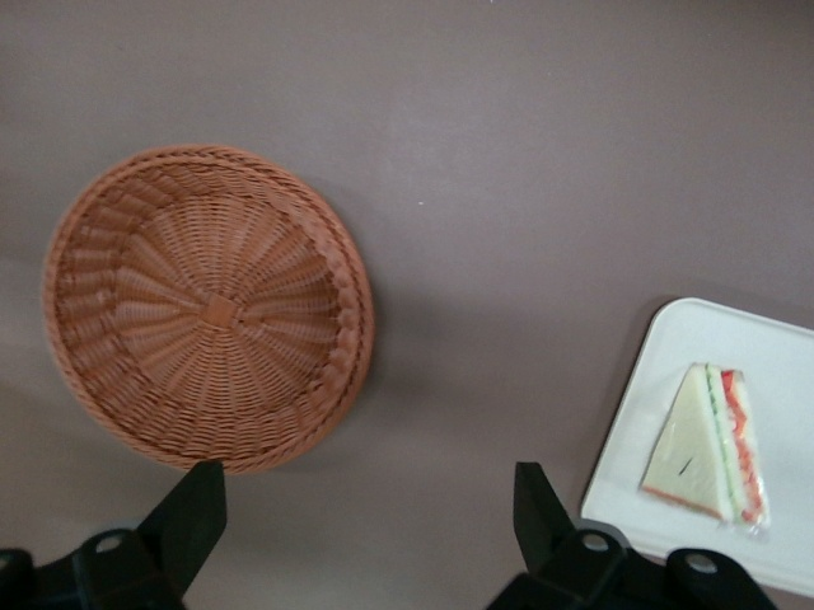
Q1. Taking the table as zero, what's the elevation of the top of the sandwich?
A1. 10.8 centimetres.

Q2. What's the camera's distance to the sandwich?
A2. 42.4 centimetres.

